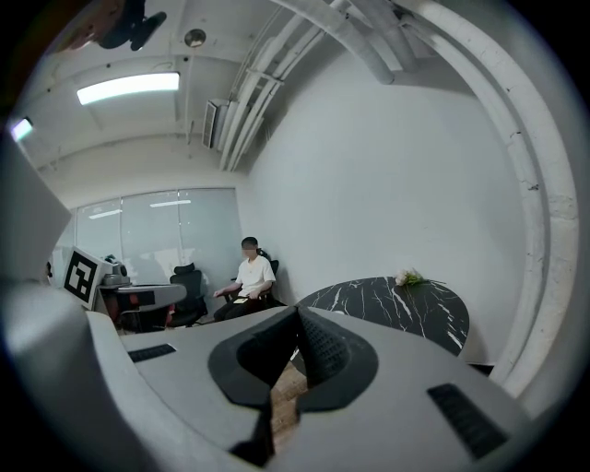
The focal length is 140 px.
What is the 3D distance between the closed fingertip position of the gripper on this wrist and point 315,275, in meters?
1.440

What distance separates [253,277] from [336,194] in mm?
1349

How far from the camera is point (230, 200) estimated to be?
100.87 inches

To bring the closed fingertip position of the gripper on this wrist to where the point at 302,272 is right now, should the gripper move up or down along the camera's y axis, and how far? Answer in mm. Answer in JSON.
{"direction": "down", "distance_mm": 359}

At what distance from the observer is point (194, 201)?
2.156 m

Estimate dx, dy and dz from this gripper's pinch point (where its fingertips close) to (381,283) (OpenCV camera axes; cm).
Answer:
(54.3, 23.6, 69.3)

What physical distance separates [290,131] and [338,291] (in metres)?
1.797

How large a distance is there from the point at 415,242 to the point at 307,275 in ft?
3.792

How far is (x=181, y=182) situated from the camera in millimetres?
2011

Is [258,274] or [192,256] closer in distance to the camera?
[258,274]

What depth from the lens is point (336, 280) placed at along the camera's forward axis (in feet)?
4.166

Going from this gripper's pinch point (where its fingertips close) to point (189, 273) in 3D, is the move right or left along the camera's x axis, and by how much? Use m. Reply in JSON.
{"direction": "left", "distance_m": 1.722}

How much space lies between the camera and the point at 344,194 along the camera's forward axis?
1.064m

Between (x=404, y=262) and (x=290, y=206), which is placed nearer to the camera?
(x=404, y=262)

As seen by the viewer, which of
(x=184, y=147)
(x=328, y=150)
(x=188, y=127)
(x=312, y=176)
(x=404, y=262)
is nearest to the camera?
(x=404, y=262)

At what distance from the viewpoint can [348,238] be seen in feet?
3.605

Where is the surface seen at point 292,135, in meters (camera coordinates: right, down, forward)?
(-0.063, -1.226, 1.442)

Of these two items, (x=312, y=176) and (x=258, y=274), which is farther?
(x=258, y=274)

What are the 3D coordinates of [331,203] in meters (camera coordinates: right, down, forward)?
(0.293, -0.310, 1.183)

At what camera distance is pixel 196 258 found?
2113 mm

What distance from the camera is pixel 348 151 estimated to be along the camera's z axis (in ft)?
3.143

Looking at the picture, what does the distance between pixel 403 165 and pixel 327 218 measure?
2.387 feet

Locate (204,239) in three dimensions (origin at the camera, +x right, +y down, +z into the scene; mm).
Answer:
(-1678, 10, 2223)

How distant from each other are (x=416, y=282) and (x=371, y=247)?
1.288ft

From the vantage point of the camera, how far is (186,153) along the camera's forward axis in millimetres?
2049

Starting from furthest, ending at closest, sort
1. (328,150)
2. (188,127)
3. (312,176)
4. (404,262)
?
(188,127) > (312,176) > (328,150) > (404,262)

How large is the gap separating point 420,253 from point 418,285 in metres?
0.199
